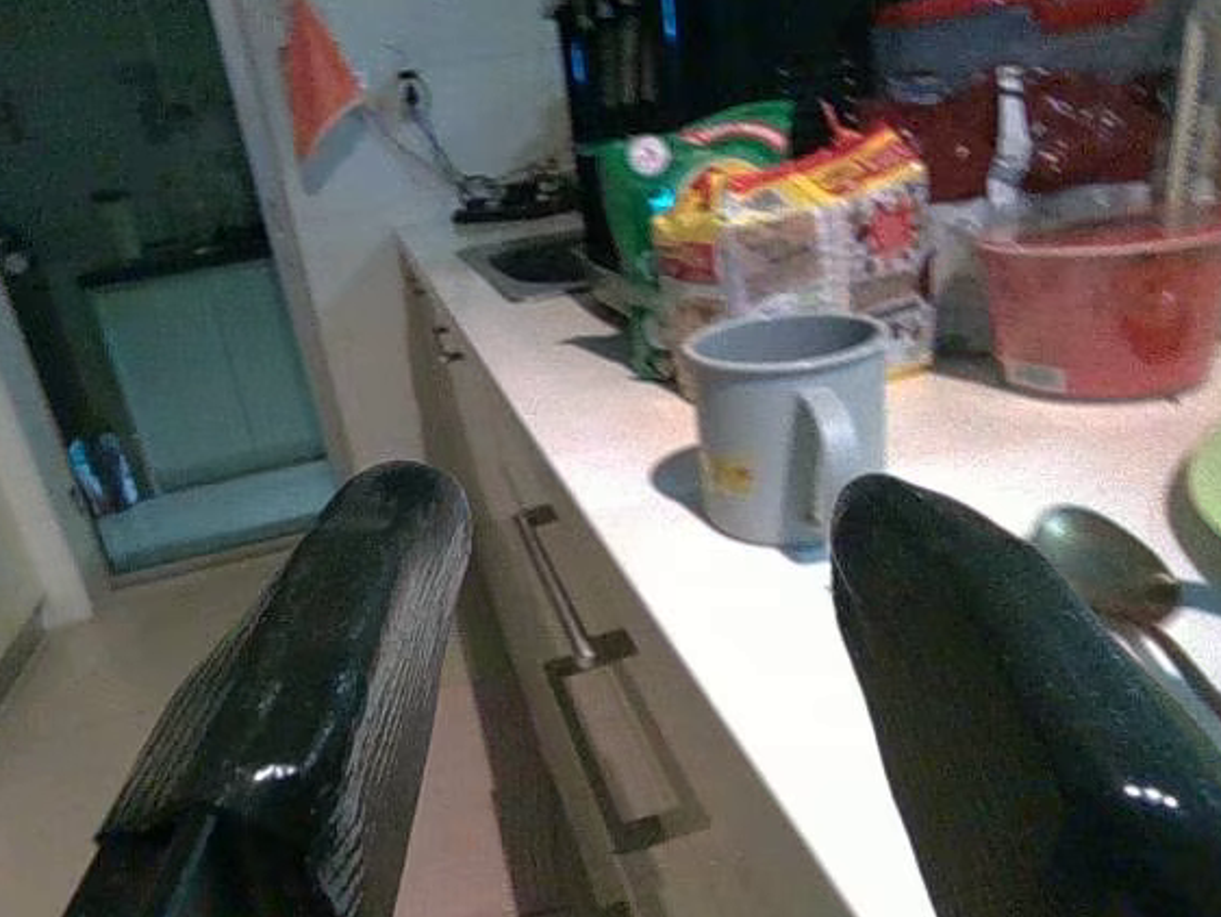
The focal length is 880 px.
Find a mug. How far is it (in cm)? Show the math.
Location: (789, 433)
Edges: (698, 434), (885, 434)
Apparent size = 885 - 698 = 187 px
True size ~ 7.5 cm
Distance = focal length * true size / apparent size = 880 * 7.5 / 187 = 35.3 cm
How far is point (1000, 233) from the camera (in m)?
0.511
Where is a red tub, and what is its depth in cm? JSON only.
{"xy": [1115, 300], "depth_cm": 42.8}
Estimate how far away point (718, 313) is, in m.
0.491
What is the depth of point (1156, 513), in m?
0.342
